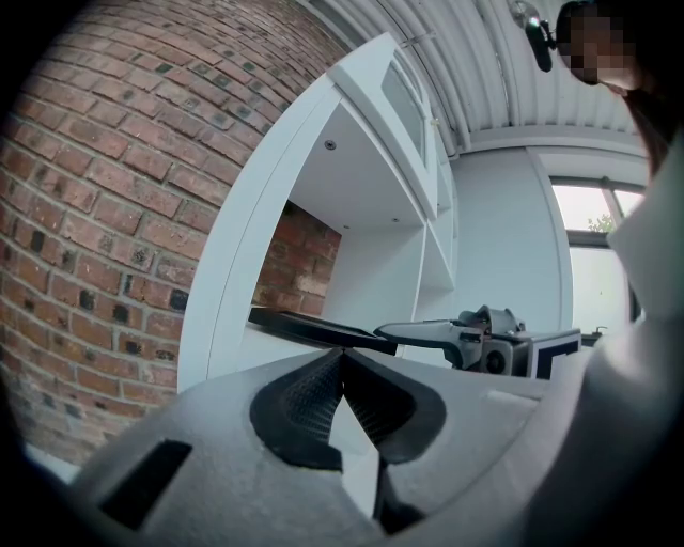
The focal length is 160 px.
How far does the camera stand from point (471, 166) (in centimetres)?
112.1

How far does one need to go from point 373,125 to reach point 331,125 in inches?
1.93

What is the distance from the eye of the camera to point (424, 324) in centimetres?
15.3

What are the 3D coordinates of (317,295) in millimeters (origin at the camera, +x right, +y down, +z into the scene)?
(-80, 77, 505)

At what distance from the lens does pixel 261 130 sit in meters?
0.322

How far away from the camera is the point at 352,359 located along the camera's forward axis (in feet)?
0.305

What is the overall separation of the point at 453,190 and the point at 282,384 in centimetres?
125.4

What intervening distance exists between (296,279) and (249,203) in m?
0.385

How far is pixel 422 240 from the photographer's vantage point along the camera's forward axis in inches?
11.50

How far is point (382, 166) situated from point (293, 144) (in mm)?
142

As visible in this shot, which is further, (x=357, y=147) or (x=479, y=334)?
(x=357, y=147)

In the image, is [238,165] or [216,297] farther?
[238,165]

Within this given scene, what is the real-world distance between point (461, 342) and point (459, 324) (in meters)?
0.032

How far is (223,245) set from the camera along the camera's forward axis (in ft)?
0.219

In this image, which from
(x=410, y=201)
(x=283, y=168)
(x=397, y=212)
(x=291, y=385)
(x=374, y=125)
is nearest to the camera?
(x=291, y=385)

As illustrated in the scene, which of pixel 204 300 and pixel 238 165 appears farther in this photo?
pixel 238 165

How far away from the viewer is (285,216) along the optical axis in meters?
0.405

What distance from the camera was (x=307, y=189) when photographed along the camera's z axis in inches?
10.96

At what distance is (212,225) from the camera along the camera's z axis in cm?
28.2

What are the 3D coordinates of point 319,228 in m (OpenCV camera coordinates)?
(-0.075, -0.135, 0.490)

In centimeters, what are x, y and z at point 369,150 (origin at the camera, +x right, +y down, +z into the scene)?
(3.2, -14.8, 16.8)

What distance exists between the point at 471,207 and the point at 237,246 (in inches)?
59.28

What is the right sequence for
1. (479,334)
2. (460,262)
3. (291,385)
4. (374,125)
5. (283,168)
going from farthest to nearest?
(460,262), (374,125), (479,334), (283,168), (291,385)
